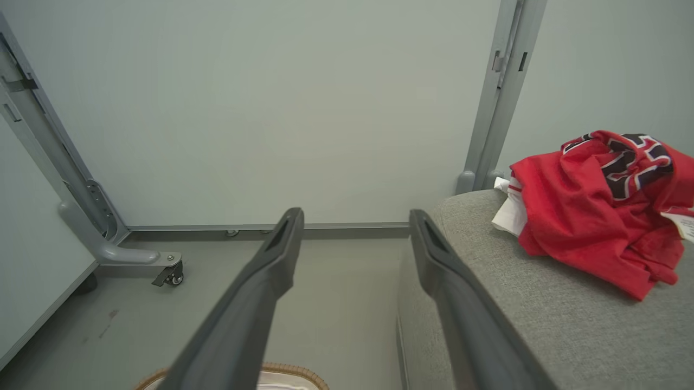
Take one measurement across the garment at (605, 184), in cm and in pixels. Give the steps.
Actual size: about 12.3 cm
Edge pixels: (571, 266), (627, 134)
Apparent size = sqrt((627 - 571)^2 + (266 - 134)^2) = 143 px
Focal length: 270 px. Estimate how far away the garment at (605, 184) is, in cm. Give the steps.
Distance = focal length * actual size / apparent size = 270 * 12.3 / 143 = 23.2 cm
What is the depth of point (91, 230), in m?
0.61
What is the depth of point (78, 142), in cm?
61.7
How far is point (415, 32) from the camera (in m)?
0.50
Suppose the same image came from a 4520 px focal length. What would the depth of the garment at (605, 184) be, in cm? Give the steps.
Distance = focal length * actual size / apparent size = 4520 * 12.3 / 143 = 388.8 cm
